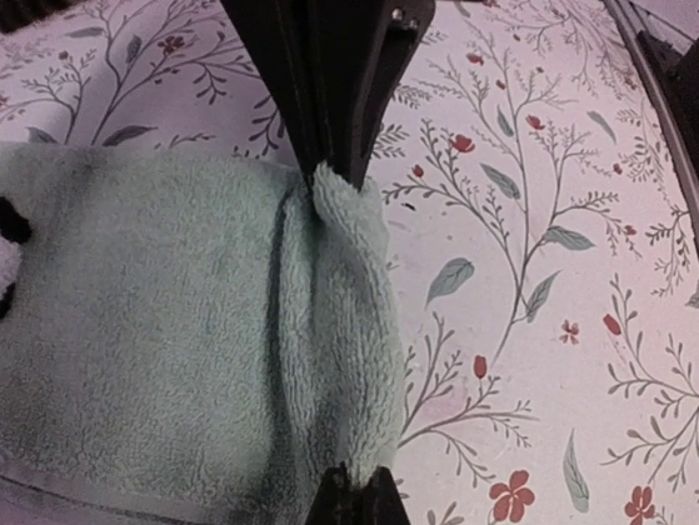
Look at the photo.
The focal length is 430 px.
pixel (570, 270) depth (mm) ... 169
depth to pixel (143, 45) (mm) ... 199
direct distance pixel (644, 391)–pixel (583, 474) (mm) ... 50
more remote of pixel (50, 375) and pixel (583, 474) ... pixel (583, 474)
